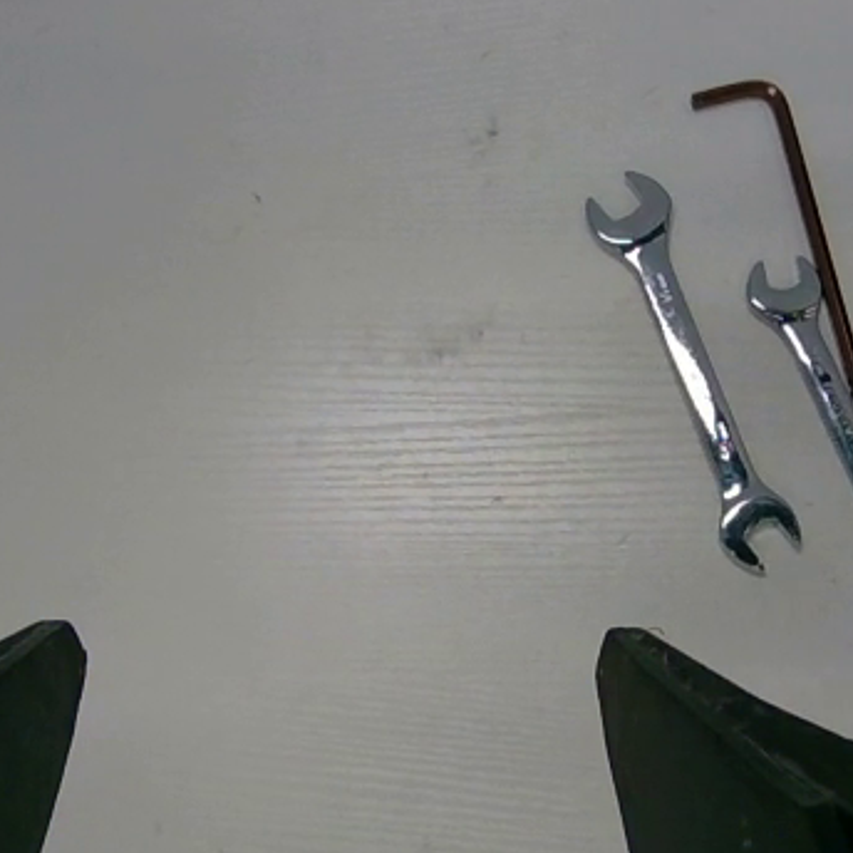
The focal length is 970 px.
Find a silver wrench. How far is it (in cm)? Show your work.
Location: (638, 236)
Edges: (630, 214), (758, 523)
Span in pixels = √((758 - 630)² + (523 - 214)²) = 334 px
True span ≈ 12.0 cm
Distance = focal length · true span / span in pixels = 970 · 12.0 / 334 = 34.9 cm
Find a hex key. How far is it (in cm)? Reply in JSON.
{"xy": [755, 88], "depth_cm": 34.7}
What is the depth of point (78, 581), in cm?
36.9
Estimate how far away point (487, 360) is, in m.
0.351
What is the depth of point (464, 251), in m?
0.361
